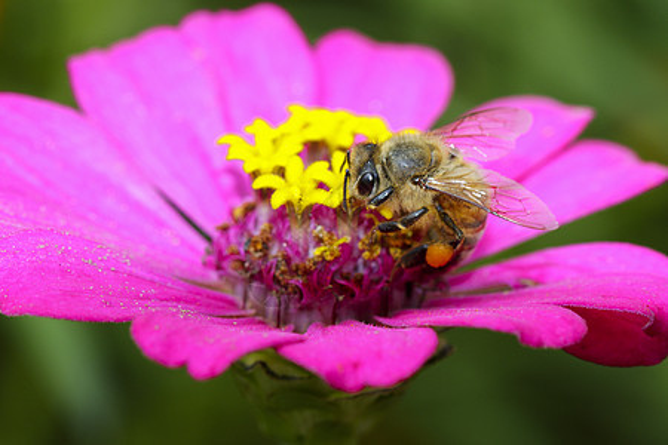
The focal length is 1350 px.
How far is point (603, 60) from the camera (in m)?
0.110
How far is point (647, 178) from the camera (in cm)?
9.3
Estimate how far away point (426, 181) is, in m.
0.082
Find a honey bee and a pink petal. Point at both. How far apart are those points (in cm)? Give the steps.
Honey bee: pixel (444, 184), depth ≈ 8.2 cm
Pink petal: pixel (162, 117), depth ≈ 10.1 cm
Gap in the image plane ≈ 2.0 cm
Depth gap = 10.1 - 8.2 = 1.9 cm
Distance = sqrt(gap in the image plane^2 + depth gap^2) = sqrt(2.0^2 + 1.9^2) = 2.8 cm
